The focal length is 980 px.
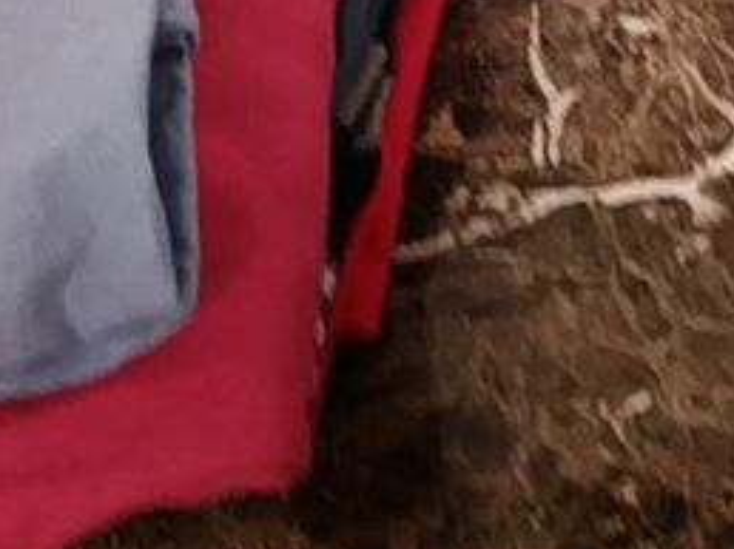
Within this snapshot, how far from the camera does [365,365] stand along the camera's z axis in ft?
0.990

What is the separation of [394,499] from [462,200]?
101 millimetres

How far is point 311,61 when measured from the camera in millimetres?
263

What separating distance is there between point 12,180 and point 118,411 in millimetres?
54

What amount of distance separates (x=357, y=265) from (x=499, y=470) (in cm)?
7.4

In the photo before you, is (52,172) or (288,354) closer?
(52,172)

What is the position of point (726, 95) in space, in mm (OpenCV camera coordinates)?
(120, -62, 311)

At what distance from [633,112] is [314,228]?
13.2cm

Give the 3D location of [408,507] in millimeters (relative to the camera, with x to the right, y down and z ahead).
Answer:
(11, 67, 277)

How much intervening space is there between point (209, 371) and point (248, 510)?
3.64 inches

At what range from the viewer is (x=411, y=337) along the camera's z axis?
0.302m

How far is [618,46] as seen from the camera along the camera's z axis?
13.06 inches

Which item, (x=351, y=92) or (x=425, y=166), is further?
(x=425, y=166)

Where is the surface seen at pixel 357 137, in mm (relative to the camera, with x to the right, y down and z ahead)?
(-3, -41, 295)

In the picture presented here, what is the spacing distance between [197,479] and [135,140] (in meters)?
0.072

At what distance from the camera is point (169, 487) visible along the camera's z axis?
20.2 centimetres

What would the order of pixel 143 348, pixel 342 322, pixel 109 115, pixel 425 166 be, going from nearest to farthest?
1. pixel 109 115
2. pixel 143 348
3. pixel 342 322
4. pixel 425 166

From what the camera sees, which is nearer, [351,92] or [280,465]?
[280,465]

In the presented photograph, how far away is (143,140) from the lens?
0.594 ft

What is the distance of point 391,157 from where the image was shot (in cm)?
31.0

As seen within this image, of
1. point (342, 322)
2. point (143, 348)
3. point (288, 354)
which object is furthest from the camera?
point (342, 322)

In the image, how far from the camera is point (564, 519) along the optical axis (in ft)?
0.862

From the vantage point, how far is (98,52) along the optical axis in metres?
0.189
